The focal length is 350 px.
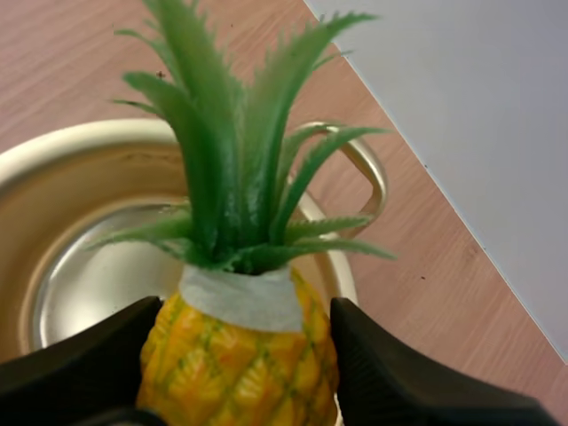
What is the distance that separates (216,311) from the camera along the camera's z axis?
8.3 cm

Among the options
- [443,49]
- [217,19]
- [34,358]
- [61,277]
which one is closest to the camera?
[34,358]

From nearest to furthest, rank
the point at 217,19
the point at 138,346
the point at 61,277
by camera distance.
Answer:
the point at 138,346
the point at 61,277
the point at 217,19

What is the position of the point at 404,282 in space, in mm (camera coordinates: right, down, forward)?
(83, 47, 242)

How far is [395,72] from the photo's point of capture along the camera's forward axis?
23.6 centimetres

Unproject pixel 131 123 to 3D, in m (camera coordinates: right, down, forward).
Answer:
(-0.057, -0.034, 0.127)

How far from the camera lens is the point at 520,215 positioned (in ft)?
0.736

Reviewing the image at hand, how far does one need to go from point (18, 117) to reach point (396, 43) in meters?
0.226

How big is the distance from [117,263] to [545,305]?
11.94 inches

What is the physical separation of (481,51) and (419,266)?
0.463 feet

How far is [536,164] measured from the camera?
0.639 feet

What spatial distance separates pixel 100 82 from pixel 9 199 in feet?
0.336

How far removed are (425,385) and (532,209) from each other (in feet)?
0.669

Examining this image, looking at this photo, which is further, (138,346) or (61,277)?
(61,277)

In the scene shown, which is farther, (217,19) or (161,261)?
(217,19)

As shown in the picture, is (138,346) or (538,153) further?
(538,153)

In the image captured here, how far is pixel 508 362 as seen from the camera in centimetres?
26.4

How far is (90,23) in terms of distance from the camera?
196mm

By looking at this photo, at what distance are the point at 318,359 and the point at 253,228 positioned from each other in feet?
0.126

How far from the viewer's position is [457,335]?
25.2cm

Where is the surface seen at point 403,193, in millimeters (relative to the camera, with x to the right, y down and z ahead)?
(85, -17, 250)

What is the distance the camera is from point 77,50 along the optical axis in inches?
7.55

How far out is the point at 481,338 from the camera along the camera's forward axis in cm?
25.8
